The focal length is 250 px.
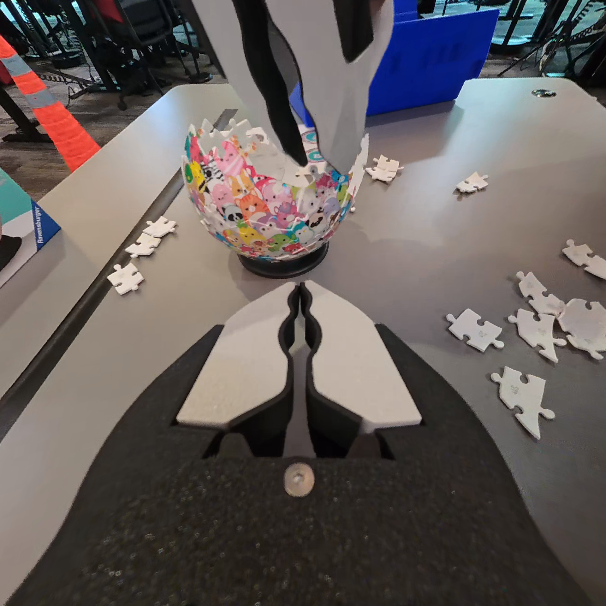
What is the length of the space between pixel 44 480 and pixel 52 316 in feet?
0.437

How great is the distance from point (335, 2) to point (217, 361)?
0.382 feet

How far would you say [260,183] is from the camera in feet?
0.468

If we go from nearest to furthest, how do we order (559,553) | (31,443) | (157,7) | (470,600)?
(470,600), (559,553), (31,443), (157,7)

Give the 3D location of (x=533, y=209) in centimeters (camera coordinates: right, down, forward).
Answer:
(23.9, -9.7, 26.4)

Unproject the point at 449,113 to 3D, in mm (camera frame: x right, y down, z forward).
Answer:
(232, -299, 401)

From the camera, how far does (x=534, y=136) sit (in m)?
0.345

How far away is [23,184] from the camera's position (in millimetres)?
1633

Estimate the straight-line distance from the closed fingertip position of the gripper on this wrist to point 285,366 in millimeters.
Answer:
71

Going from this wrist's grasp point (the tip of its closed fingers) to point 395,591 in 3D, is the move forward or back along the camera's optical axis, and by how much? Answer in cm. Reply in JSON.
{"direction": "back", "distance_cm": 10.6}

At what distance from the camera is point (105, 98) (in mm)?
2458

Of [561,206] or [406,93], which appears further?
[406,93]

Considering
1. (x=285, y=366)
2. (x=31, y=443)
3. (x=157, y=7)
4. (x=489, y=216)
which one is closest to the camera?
(x=285, y=366)

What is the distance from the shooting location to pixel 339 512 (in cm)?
4.5

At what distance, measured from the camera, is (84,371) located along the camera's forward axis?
191 mm

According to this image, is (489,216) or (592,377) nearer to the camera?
(592,377)

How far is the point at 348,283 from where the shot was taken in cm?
22.4

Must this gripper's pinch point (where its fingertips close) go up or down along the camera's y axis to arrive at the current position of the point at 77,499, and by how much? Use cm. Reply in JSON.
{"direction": "down", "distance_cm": 4.8}

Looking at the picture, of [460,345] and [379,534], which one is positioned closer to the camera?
[379,534]

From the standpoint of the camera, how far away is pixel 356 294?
0.711 ft

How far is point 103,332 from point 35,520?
12.0 centimetres

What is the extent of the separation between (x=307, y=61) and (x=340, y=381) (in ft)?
0.384

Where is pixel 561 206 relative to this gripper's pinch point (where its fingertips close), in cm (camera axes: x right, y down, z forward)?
(27.0, -9.0, 12.1)

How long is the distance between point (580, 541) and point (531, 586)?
155mm

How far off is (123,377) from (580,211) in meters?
0.444

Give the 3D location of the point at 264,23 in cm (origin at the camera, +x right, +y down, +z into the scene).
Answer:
(-1.7, -12.1, 10.9)

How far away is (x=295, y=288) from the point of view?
11.9 cm
